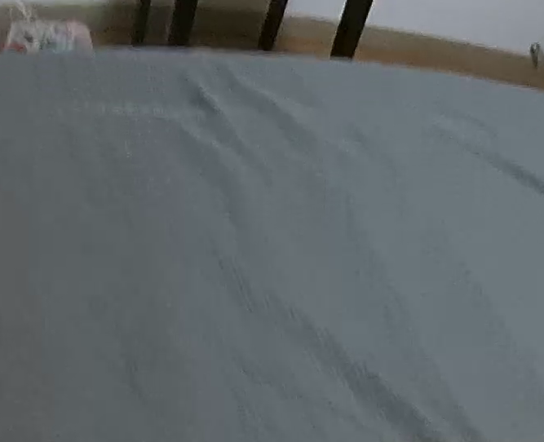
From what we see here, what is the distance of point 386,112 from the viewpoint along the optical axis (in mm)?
421

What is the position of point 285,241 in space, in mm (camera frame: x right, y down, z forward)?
(7, 10, 296)

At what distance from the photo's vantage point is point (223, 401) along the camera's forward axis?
22.0 cm

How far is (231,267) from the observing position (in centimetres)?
27.5

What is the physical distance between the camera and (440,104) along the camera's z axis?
1.496 feet

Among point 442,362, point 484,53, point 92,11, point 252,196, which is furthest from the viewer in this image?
point 484,53

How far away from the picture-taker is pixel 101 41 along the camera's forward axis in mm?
1414

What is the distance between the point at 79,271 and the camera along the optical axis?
254 mm

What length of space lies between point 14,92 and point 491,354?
299 millimetres

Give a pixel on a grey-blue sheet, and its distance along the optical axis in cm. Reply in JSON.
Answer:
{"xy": [355, 236], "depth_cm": 31.1}

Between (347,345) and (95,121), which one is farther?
(95,121)

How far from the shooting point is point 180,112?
1.183ft

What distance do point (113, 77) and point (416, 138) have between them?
19.9cm

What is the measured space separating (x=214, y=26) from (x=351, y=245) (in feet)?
4.487

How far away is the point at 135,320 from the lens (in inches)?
9.47

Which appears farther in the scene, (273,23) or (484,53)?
(484,53)

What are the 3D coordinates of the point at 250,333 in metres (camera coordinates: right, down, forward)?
(-0.009, 0.045, 0.248)

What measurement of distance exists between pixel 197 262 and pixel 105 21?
4.432ft
